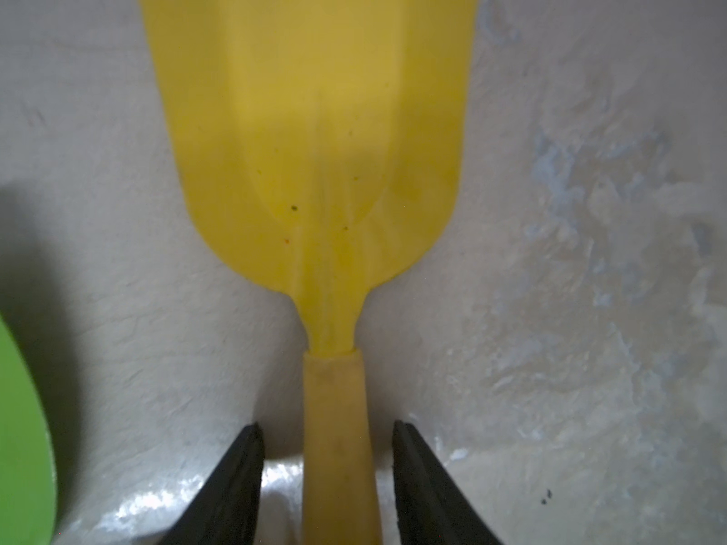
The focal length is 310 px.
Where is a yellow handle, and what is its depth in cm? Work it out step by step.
Pixel: (341, 507)
Edges: (304, 450), (371, 447)
Size in pixels = √((371 − 304)² + (450 − 447)²) = 67 px
True size ≈ 1.8 cm
Depth = focal length × true size ÷ size in pixels = 310 × 1.8 ÷ 67 = 8.3 cm
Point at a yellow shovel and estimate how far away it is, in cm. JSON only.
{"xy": [314, 93], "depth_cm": 8.5}
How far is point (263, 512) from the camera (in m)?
0.103
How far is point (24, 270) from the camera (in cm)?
9.1
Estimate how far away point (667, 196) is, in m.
0.099
